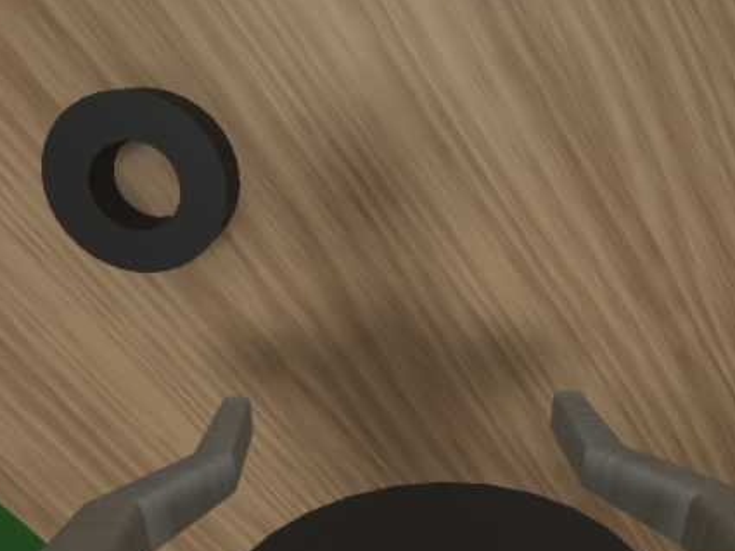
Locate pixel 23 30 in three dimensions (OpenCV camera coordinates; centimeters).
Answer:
(-12.1, -8.6, 18.0)

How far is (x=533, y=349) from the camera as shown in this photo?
0.224 meters

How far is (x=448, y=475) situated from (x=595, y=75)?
18.2cm

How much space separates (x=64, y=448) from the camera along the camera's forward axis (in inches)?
9.77

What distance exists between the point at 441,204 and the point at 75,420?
0.192m

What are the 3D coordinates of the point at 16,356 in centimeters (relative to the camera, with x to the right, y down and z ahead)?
(-15.4, 3.5, 23.0)

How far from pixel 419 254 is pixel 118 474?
0.587 ft

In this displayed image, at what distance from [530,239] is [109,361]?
18.5 cm

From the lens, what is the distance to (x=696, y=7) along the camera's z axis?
175 mm

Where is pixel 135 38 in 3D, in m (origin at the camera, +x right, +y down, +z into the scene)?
(-0.081, -0.083, 0.181)

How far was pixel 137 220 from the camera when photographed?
7.74 inches

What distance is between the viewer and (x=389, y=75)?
184 mm

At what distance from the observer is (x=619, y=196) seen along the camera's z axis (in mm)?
199

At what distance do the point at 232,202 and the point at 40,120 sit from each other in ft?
0.255

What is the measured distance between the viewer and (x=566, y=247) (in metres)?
0.207

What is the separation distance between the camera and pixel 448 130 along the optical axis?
191 mm

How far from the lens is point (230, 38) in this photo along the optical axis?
0.181 m
